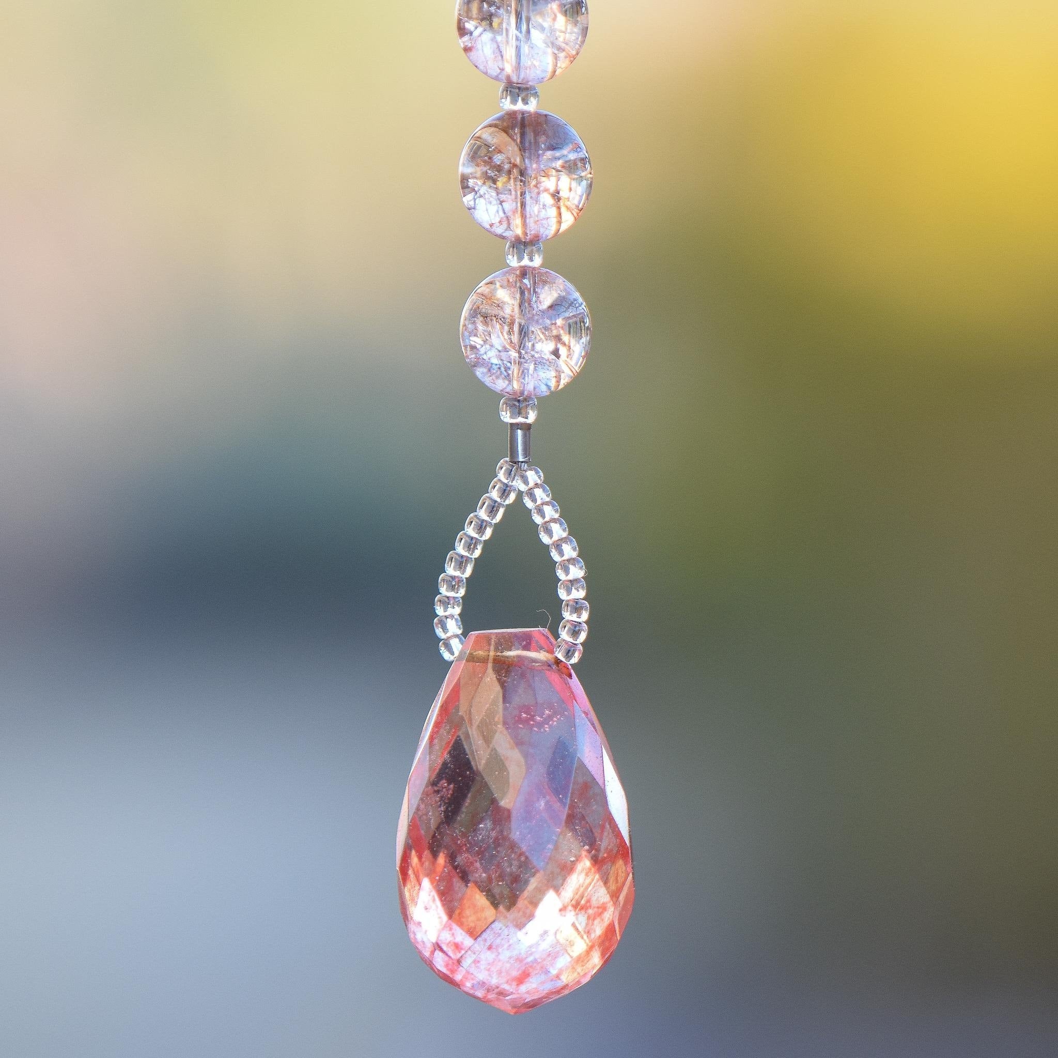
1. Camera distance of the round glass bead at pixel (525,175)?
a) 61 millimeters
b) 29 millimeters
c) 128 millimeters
c
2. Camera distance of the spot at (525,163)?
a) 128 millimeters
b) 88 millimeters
a
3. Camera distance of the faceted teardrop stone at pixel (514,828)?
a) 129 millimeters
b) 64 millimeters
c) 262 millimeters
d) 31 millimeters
a
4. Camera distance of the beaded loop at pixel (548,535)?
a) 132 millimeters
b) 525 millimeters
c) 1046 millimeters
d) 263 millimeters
a
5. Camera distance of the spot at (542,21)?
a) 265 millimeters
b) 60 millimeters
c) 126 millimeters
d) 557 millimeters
c
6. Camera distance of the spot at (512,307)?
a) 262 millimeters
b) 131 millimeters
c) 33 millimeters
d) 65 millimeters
b
